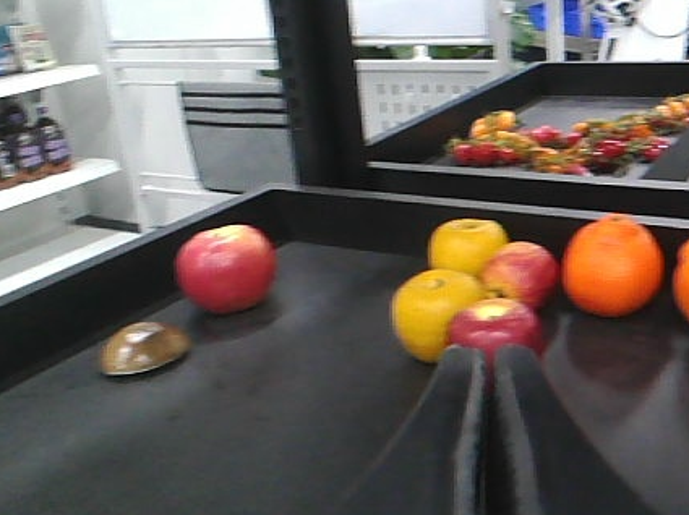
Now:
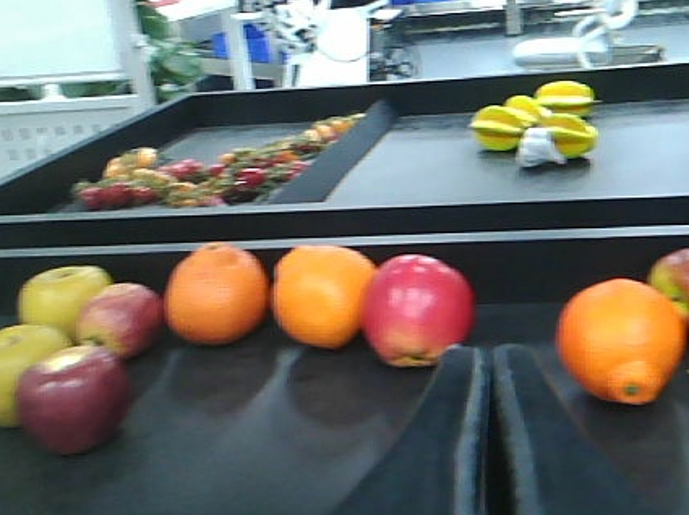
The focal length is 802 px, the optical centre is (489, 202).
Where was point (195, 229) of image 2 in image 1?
[578, 196]
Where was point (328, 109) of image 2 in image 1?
[680, 85]
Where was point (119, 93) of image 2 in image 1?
[479, 57]
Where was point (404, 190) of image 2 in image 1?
out of view
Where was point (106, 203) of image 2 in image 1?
[474, 160]
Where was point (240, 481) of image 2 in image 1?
[661, 467]
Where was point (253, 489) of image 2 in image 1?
[676, 479]
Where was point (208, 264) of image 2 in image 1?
[611, 236]
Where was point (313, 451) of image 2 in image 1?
out of view
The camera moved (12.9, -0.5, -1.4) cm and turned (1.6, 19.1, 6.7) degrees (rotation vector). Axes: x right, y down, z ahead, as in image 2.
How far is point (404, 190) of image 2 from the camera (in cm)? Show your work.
Same point in image 1: out of view, so can't triangulate
Depth by eye ≈ 117.5 cm
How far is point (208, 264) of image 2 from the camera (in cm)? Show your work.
Same point in image 1: (611, 236)
Lens distortion: small
Without the rotation = (611, 236) rotated by (-1.6, -19.1, -6.7) degrees = (346, 260)
Shift in x = 346 − 208 = 138 px
Pixels from centre = 346 − 489 = -143 px
Depth = (focal length × move right − pixels from centre × move ahead) / shift = (802 × 12.9 − (-143) × (-1.4)) / 138 = (10345.8 − 200.2) / 138 = 10145.6 / 138 = 73.5 cm
